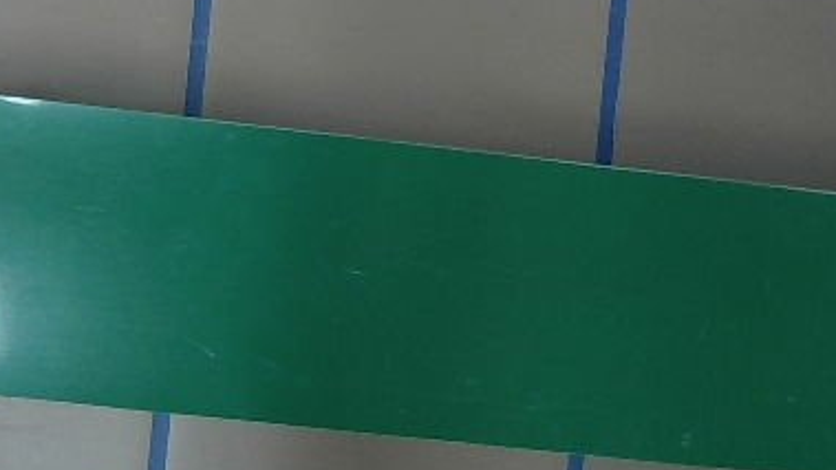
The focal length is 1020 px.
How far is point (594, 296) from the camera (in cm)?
52.3
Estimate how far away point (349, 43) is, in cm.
59.3
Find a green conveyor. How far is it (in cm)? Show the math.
Pixel: (358, 303)
Edges: (362, 432), (397, 145)
Size in the image = √((397 - 362)² + (432 - 145)²) = 289 px
Physical size ≈ 14.6 cm
Distance from the camera = focal length · physical size / size in the image = 1020 · 14.6 / 289 = 51.5 cm
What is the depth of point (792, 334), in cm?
52.8
